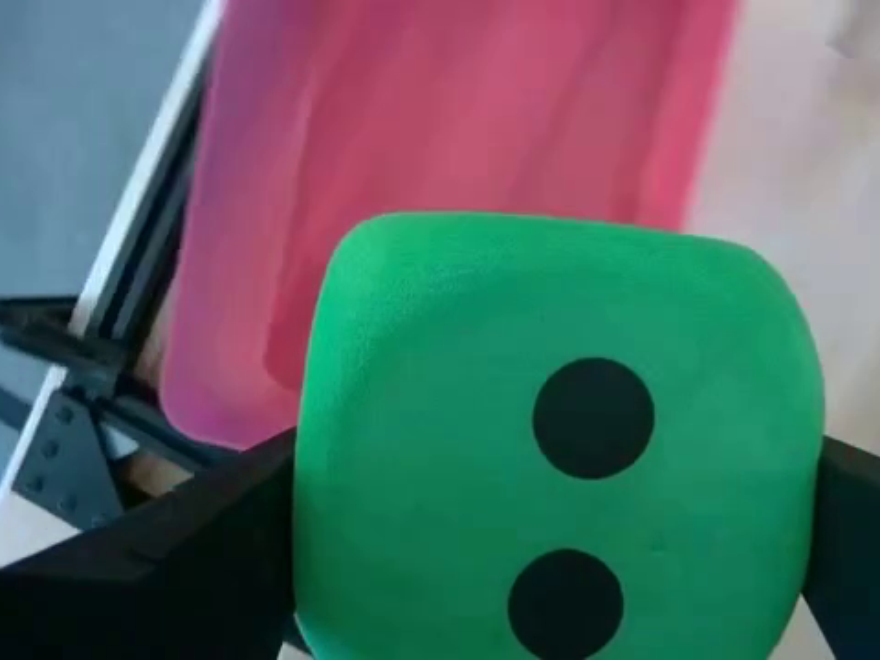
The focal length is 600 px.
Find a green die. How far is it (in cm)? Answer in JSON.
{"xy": [558, 448], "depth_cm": 8.0}
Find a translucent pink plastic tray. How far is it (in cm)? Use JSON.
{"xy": [517, 107], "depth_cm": 27.9}
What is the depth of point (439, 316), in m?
0.078
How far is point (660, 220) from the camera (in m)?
0.279
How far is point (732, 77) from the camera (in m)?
0.269
